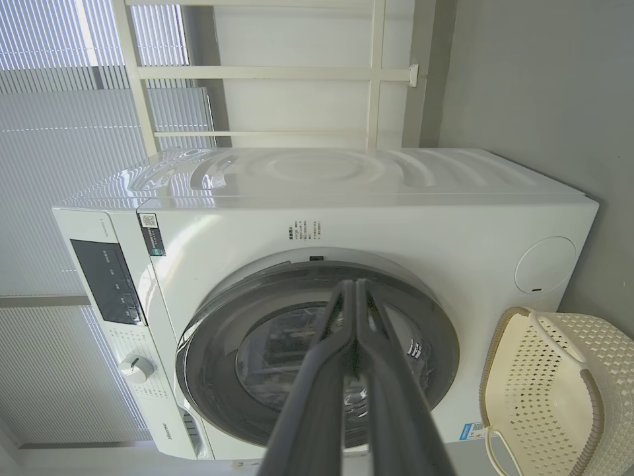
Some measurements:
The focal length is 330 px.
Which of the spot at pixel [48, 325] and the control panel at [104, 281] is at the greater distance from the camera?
spot at pixel [48, 325]
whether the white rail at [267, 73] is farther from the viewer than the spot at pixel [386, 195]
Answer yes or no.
Yes.
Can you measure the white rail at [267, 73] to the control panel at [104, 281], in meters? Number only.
0.739
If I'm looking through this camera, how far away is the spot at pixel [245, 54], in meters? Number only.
0.990
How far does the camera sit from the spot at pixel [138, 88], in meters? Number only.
0.934
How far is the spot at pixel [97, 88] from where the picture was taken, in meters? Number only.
1.035
